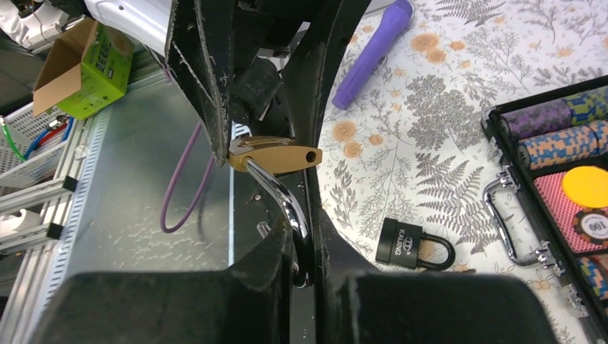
The depth at the spot at pixel (x=59, y=179) is 64.3 cm.
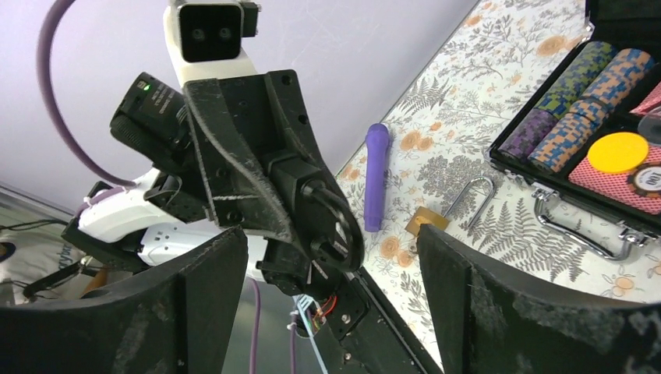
The depth at the spot at pixel (x=368, y=146) is 67.3 cm.
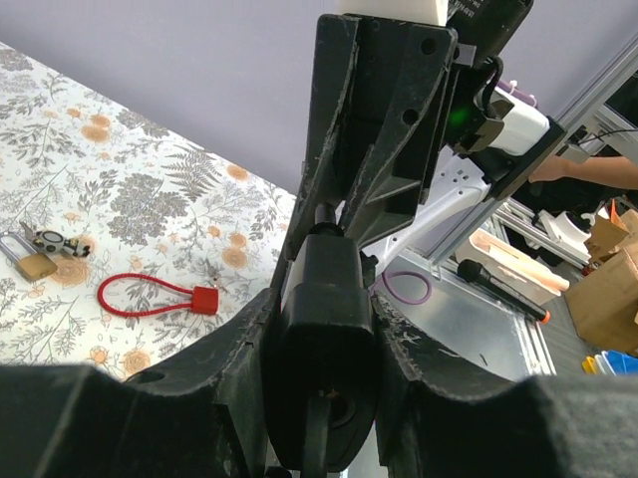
The depth at the spot at pixel (x=574, y=338) is 279.0 cm.
